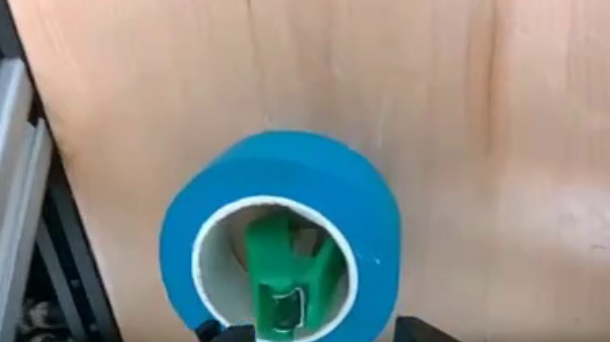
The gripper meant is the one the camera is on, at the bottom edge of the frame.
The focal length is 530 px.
- What's the lateral misalignment of the roll at x=290, y=172 relative to the jaws, in cm?
- Left: 0.7 cm
- Is the roll at x=290, y=172 higher or lower than the gripper's aim point in the wrist camera, and by what distance, in cm?
- Up: 3.0 cm
- Guess how far the roll at x=290, y=172 is from the lens. In cm, please.
- 11.8 cm
